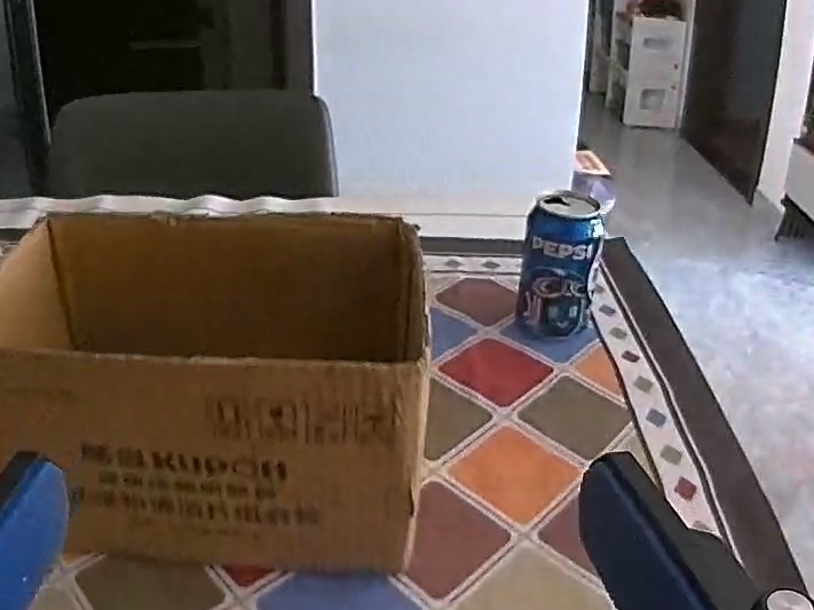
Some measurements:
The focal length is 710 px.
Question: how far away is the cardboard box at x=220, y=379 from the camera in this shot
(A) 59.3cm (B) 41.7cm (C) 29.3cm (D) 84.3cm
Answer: (C)

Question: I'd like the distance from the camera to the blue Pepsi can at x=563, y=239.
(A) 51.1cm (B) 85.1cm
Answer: (A)

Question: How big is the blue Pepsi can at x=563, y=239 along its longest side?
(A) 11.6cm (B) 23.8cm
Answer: (A)

